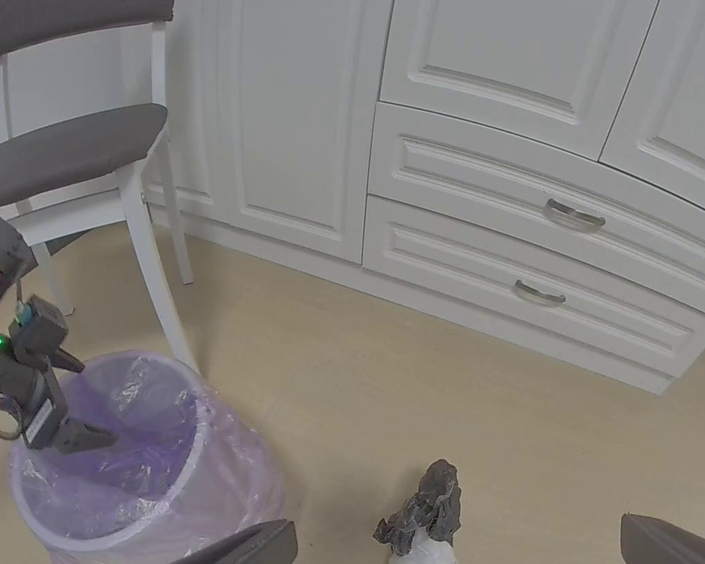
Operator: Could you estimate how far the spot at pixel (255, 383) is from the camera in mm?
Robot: 668
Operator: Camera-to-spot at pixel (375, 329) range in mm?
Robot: 793
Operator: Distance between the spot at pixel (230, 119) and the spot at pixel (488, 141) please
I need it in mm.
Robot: 580
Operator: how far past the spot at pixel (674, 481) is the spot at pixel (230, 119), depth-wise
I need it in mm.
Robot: 383
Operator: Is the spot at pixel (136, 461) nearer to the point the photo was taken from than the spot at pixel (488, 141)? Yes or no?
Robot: Yes.
